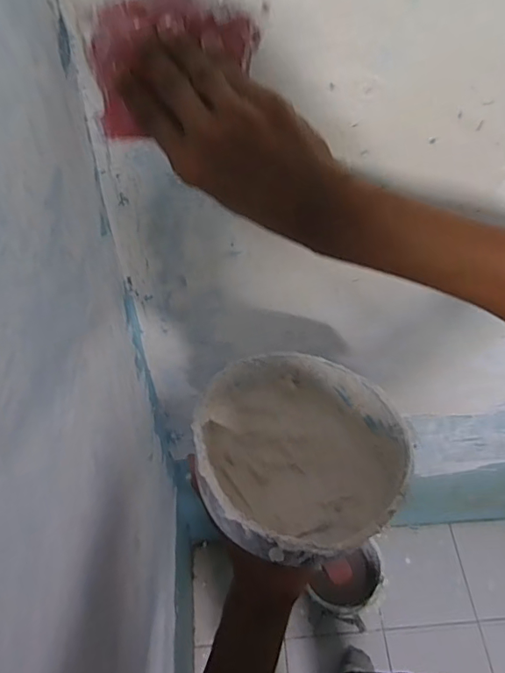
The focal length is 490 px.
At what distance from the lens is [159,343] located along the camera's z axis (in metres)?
0.634

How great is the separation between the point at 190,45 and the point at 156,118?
0.052m

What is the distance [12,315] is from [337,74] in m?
0.280

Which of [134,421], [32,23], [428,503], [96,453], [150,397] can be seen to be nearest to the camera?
[32,23]

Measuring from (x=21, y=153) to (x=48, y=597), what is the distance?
0.238m

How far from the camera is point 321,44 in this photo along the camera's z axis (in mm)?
340

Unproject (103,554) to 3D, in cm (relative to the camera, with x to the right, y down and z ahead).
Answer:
(-12.2, 17.8, 40.4)

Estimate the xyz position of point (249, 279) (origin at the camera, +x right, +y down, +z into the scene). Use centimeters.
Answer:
(-0.3, -6.2, 53.7)

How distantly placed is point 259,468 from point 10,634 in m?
0.273

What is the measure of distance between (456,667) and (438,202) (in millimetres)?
1584

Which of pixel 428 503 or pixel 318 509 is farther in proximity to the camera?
pixel 428 503

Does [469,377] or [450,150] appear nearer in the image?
[450,150]

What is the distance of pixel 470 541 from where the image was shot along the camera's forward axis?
5.500ft

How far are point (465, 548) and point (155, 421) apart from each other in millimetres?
1386

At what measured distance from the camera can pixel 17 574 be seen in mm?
237

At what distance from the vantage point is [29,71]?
25.9 cm

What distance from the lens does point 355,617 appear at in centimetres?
150.4

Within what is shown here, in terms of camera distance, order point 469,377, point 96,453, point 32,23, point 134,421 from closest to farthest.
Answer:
point 32,23 → point 96,453 → point 134,421 → point 469,377

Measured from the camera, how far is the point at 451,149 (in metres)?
0.421

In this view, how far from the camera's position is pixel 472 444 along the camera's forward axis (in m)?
1.062

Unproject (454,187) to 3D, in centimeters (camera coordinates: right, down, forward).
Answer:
(18.9, -13.9, 46.2)

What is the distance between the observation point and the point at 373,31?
0.332 m

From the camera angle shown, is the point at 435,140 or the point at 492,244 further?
the point at 435,140
